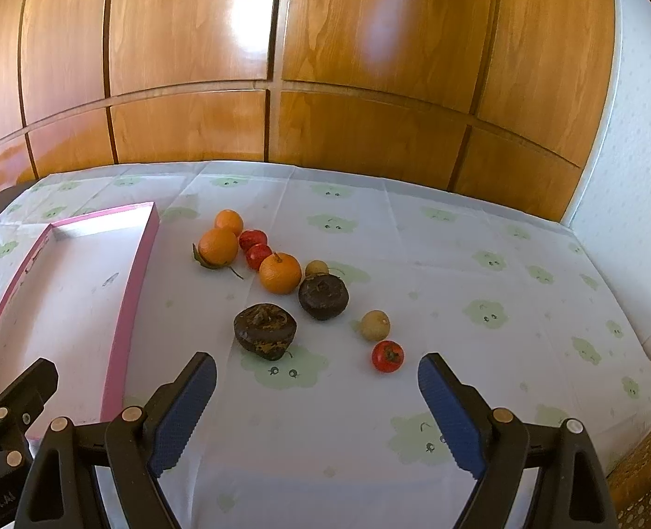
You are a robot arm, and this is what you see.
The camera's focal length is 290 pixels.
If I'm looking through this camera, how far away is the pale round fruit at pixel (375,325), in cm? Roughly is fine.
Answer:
24 centimeters
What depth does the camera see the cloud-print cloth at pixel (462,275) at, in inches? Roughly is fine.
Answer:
13 inches
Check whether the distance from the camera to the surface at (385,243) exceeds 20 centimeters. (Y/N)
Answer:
Y
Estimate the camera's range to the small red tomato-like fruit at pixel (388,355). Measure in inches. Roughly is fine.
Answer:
8 inches
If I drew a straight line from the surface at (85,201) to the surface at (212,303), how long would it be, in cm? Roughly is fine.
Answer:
38 centimeters
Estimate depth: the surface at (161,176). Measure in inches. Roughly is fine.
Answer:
18 inches
